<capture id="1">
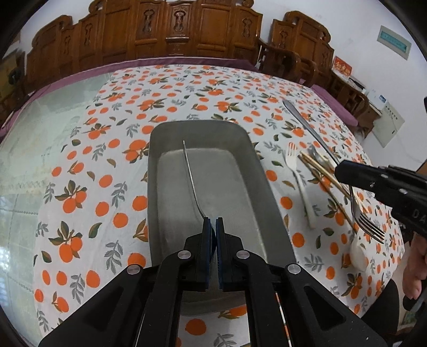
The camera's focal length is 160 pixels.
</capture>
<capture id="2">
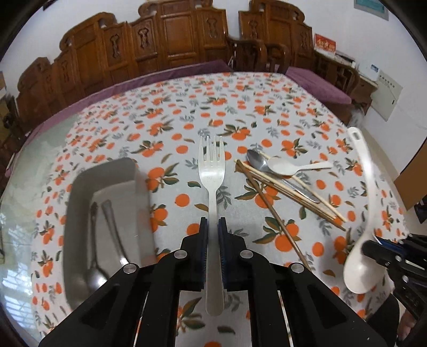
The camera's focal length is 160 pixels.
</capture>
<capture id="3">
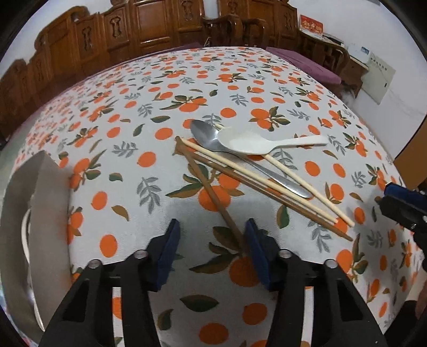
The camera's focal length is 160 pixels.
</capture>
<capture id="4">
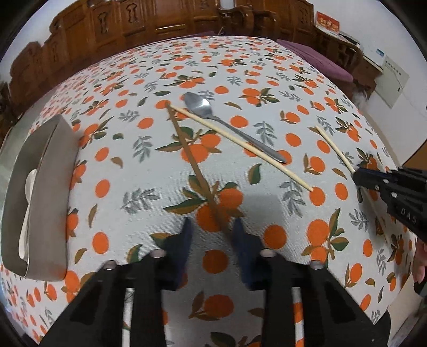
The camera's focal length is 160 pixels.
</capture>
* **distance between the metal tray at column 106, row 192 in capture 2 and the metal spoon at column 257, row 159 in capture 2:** 10.1 inches.
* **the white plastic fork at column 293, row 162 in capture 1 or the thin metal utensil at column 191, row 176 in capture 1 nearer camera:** The thin metal utensil.
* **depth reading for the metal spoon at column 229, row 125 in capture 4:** 7.1 inches.
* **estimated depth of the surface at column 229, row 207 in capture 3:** 5.4 inches.
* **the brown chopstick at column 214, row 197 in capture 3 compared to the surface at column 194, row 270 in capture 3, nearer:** The surface at column 194, row 270 in capture 3.
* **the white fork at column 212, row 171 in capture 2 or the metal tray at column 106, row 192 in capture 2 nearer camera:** The white fork.
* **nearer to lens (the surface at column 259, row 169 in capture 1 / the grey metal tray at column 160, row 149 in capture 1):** The surface at column 259, row 169 in capture 1.
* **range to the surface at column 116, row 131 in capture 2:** 13.3 inches.
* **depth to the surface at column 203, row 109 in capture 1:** 12.4 inches.
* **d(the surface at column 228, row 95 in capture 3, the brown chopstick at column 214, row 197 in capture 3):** 6.7 inches.
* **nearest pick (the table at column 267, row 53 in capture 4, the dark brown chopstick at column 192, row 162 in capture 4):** The dark brown chopstick.
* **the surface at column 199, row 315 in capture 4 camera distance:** 3.7 inches.
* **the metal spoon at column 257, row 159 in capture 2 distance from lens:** 9.9 inches.
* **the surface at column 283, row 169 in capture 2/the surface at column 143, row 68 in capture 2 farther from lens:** The surface at column 143, row 68 in capture 2.
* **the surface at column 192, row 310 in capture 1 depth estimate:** 4.7 inches.
